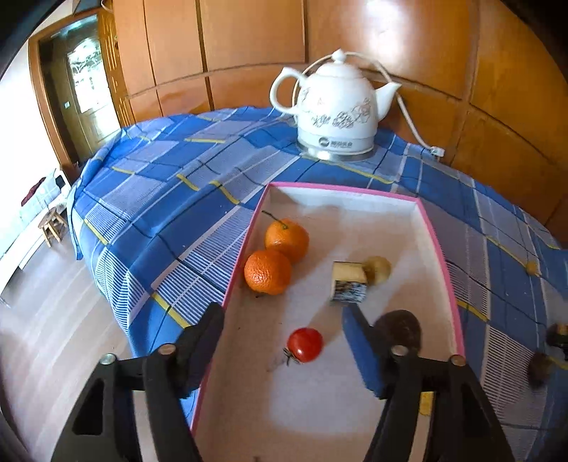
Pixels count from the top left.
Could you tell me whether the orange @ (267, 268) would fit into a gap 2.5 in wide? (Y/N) Y
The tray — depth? 4.8 in
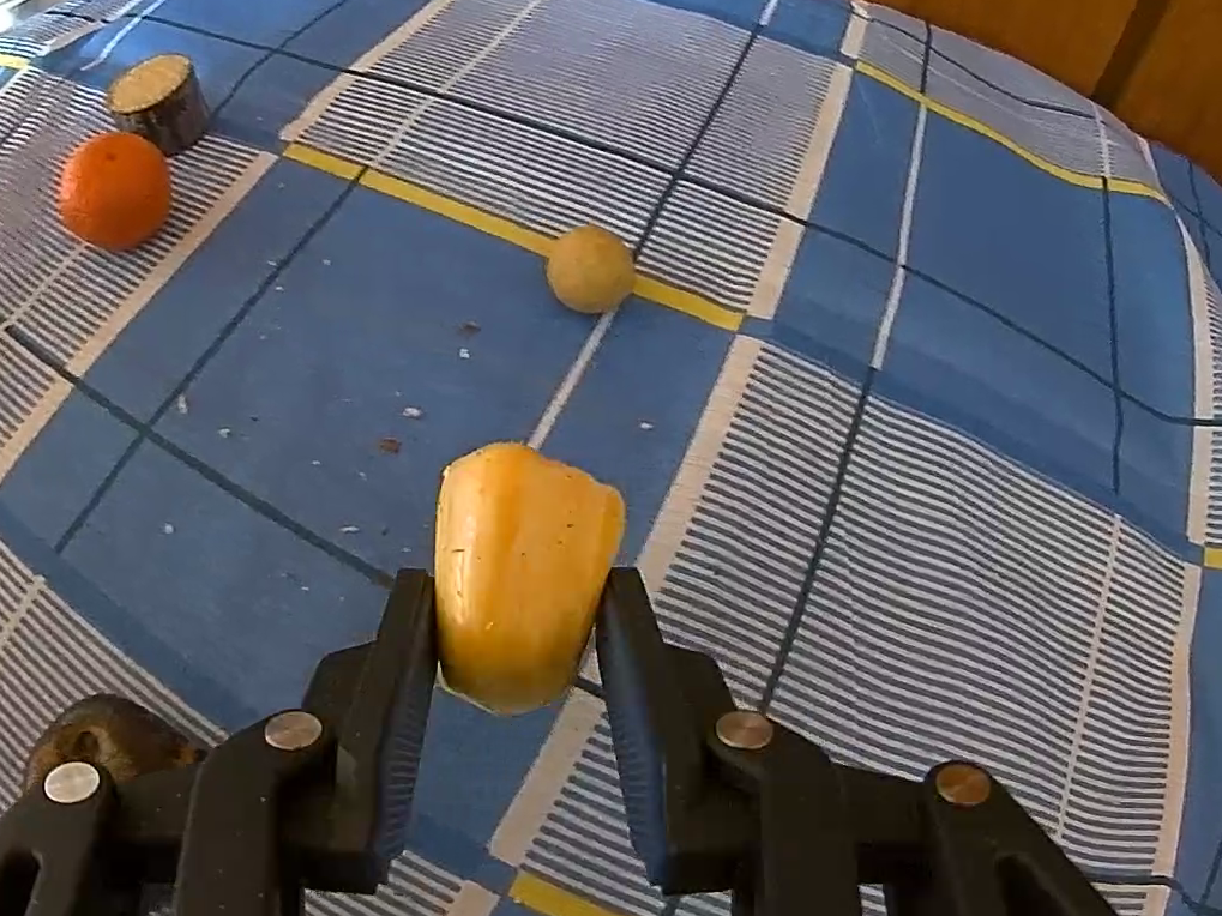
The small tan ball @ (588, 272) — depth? 7.7 in
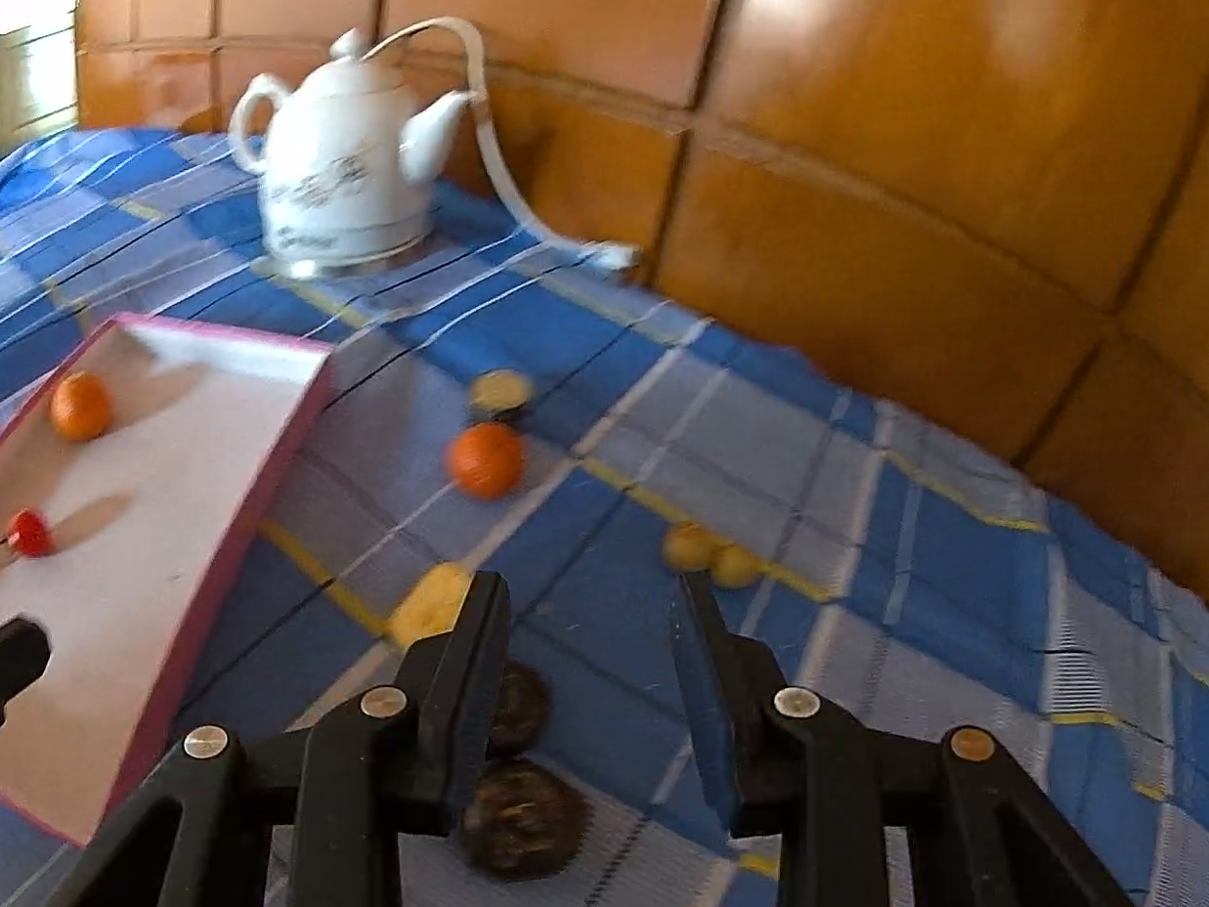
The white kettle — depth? 15.6 in
